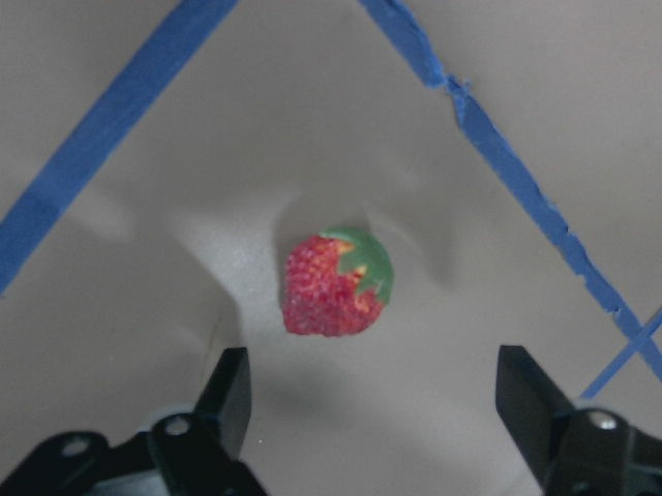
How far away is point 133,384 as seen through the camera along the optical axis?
147mm

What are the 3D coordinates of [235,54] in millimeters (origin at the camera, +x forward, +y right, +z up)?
(123, -26, 49)

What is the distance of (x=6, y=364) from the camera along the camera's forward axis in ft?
0.429

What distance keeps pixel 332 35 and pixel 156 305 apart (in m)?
0.090

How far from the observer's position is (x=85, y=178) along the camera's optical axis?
4.77 inches

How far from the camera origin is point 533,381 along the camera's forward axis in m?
0.123

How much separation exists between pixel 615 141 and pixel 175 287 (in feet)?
0.542

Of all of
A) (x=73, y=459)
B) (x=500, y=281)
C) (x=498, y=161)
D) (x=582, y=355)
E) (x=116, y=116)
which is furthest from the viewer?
(x=582, y=355)

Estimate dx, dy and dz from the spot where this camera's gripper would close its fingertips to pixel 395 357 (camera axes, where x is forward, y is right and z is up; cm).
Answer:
(2.1, 1.0, -0.3)

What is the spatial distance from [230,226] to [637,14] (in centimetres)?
15.4

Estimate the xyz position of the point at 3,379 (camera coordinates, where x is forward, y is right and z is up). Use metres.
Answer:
(0.132, -0.092, -0.037)

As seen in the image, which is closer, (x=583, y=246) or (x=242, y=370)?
(x=242, y=370)

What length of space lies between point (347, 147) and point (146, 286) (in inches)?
2.77

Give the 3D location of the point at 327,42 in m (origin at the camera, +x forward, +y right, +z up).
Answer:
(0.130, -0.003, 0.055)

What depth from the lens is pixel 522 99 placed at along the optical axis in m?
0.159

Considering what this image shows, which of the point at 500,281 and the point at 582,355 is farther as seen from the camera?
the point at 582,355

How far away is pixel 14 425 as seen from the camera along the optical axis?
0.452 feet

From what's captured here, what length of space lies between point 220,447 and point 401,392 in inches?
4.23

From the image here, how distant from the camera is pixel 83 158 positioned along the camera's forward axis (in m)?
0.119

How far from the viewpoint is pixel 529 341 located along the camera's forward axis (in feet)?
0.672

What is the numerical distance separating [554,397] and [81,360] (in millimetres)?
127

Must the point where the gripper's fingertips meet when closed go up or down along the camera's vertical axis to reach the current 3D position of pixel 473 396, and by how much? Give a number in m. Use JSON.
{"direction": "down", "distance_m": 0.025}

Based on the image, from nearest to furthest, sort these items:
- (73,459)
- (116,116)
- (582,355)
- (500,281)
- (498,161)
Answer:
(73,459), (116,116), (498,161), (500,281), (582,355)

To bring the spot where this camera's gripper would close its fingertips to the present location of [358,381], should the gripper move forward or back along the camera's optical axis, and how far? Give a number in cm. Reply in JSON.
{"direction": "forward", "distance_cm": 2.0}

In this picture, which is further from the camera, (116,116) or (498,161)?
(498,161)

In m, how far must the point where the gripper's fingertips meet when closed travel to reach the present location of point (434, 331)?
0.035

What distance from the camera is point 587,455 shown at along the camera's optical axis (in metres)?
0.090
